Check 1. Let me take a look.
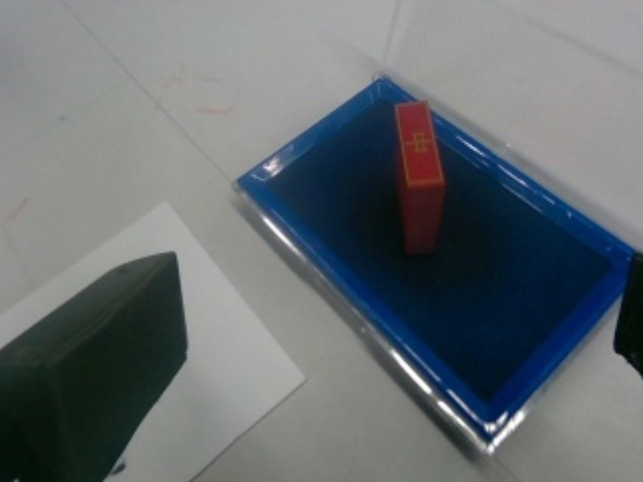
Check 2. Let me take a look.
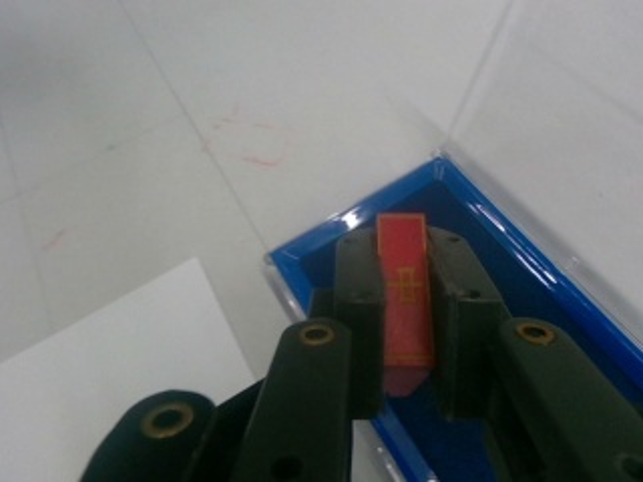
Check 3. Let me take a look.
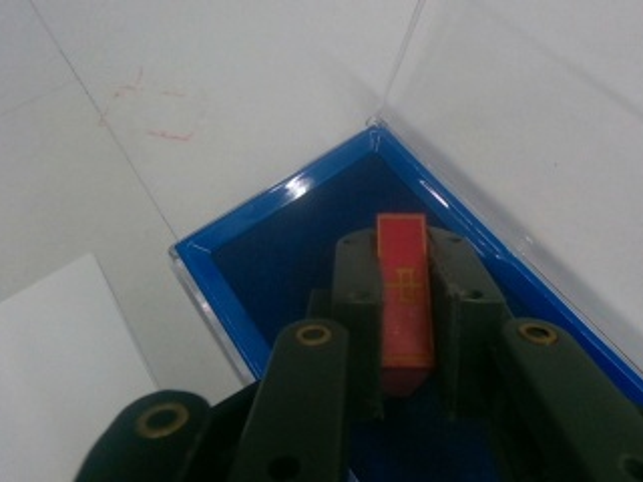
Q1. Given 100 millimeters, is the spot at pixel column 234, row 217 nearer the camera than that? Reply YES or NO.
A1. NO.

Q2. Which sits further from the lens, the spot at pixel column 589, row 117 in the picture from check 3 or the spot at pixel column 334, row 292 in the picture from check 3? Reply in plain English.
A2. Of the spot at pixel column 334, row 292 in the picture from check 3 and the spot at pixel column 589, row 117 in the picture from check 3, the camera is farther from the spot at pixel column 589, row 117 in the picture from check 3.

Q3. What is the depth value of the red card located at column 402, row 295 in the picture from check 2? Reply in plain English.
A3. The image puts the red card located at column 402, row 295 in the picture from check 2 at a depth of 90 millimeters.

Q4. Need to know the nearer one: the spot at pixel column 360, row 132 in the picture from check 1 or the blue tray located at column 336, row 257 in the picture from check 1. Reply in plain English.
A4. Between the blue tray located at column 336, row 257 in the picture from check 1 and the spot at pixel column 360, row 132 in the picture from check 1, the nearer to the camera turns out to be the blue tray located at column 336, row 257 in the picture from check 1.

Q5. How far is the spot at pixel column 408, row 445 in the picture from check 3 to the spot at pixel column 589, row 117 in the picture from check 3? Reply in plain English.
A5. Straight-line distance, the spot at pixel column 408, row 445 in the picture from check 3 to the spot at pixel column 589, row 117 in the picture from check 3: 148 millimeters.

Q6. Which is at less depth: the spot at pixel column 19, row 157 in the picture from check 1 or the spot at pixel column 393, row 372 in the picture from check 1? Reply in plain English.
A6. Of the spot at pixel column 19, row 157 in the picture from check 1 and the spot at pixel column 393, row 372 in the picture from check 1, nearest the camera position is the spot at pixel column 393, row 372 in the picture from check 1.

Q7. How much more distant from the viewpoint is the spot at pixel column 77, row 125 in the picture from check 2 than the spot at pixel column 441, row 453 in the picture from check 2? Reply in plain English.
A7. The front-to-back separation from the spot at pixel column 441, row 453 in the picture from check 2 back to the spot at pixel column 77, row 125 in the picture from check 2 is 126 millimeters.

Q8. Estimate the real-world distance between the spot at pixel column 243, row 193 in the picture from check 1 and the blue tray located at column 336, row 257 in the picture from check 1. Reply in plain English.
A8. The distance separating the spot at pixel column 243, row 193 in the picture from check 1 and the blue tray located at column 336, row 257 in the picture from check 1 is roughly 50 millimeters.

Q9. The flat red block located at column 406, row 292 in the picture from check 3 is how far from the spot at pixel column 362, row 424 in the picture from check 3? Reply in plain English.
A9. distance from the spot at pixel column 362, row 424 in the picture from check 3 to the flat red block located at column 406, row 292 in the picture from check 3 is roughly 44 millimeters

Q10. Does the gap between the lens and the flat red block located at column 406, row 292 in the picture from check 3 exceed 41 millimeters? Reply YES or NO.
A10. YES.

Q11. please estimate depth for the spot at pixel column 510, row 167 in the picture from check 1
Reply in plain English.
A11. The distance from the camera to the spot at pixel column 510, row 167 in the picture from check 1 is 162 millimeters.

